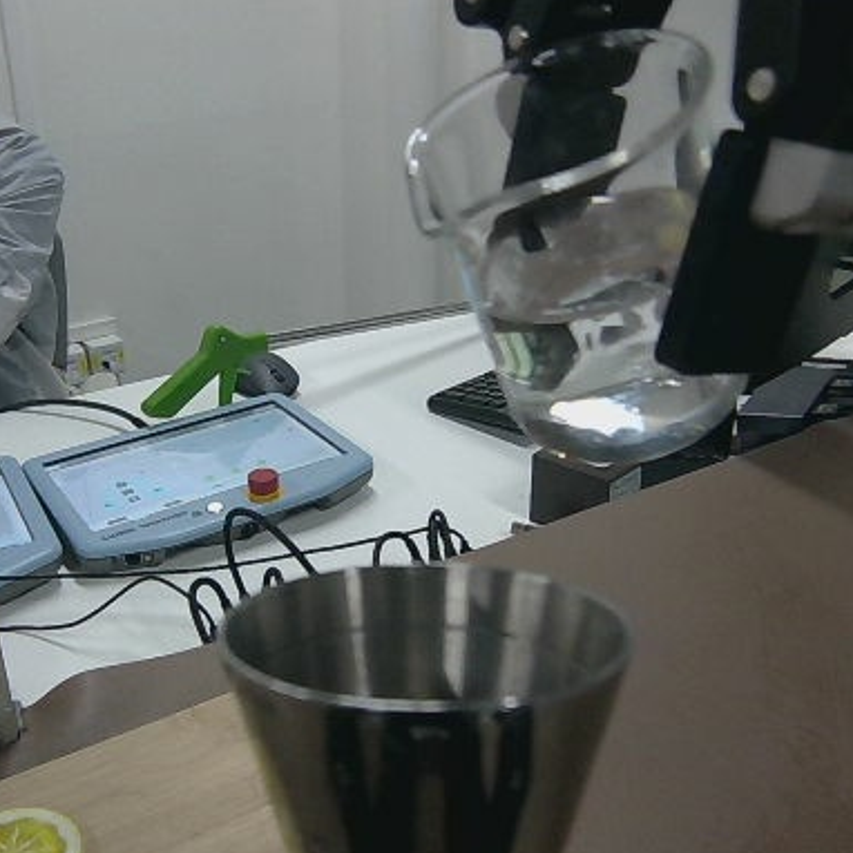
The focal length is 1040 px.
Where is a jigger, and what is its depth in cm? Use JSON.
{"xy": [467, 746], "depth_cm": 9.0}
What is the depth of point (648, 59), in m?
0.17
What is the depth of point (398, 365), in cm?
132.9
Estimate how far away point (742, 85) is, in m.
0.16
